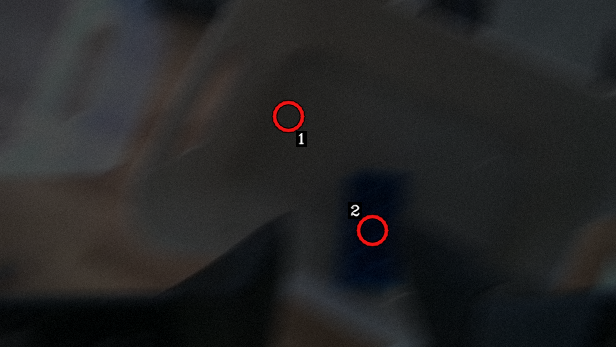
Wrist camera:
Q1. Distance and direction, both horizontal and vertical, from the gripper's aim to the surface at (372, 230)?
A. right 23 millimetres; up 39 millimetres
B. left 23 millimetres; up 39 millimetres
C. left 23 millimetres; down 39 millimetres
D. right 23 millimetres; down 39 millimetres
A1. D

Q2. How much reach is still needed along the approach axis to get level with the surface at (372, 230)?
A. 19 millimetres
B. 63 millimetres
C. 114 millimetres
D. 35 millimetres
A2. B

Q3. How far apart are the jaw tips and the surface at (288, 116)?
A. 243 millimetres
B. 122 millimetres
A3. B

